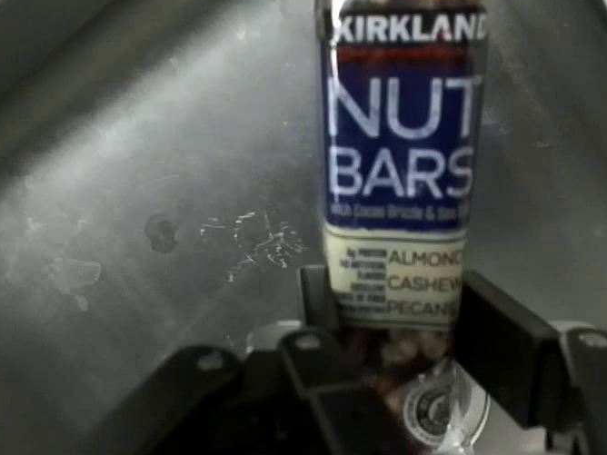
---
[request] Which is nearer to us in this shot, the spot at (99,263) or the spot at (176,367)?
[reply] The spot at (176,367), I think.
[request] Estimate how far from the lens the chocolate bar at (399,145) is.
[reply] 5.2 inches.
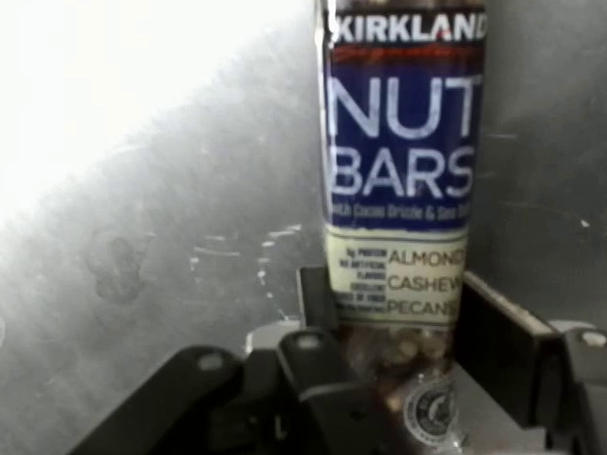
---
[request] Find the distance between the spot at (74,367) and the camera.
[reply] About 8.1 inches from the camera.
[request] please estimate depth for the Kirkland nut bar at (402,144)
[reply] 5.2 inches from the camera.
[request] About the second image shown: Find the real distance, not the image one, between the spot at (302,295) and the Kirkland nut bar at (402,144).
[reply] I'd say 1.7 inches.
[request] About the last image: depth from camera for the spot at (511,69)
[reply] Around 6.3 inches.
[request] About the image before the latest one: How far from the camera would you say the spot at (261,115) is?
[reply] Roughly 14.3 inches from the viewpoint.
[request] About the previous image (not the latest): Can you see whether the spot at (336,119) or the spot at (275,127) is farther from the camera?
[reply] The spot at (275,127), it's more distant.
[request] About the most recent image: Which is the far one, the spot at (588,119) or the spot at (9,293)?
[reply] the spot at (9,293)
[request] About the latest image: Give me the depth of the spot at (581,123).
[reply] That's 6.3 inches.
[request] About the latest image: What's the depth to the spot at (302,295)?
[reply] The spot at (302,295) sits about 5.9 inches away.
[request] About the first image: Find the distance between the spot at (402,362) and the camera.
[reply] Depth: 5.9 inches.
